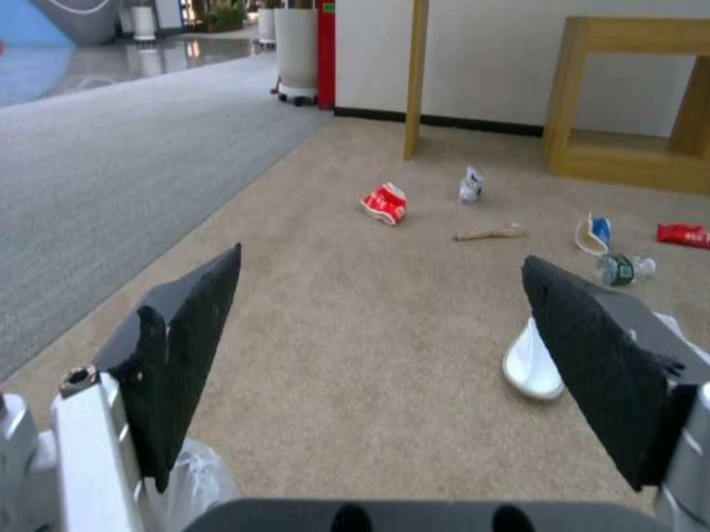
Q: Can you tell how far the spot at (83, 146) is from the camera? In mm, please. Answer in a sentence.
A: Relative to the camera, the spot at (83, 146) sits at a depth of 1816mm.
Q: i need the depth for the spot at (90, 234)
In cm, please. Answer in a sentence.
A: The camera is separated from the spot at (90, 234) by 112.8cm.
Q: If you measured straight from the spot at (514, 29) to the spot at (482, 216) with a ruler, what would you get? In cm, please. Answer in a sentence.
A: Between the spot at (514, 29) and the spot at (482, 216), the distance is 117.5cm.
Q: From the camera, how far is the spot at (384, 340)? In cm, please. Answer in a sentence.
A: The distance between the lens and the spot at (384, 340) is 77.9cm.
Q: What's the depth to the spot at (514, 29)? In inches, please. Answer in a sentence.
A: In camera coordinates, the spot at (514, 29) has a depth of 77.0in.
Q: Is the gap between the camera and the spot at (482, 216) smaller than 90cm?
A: no
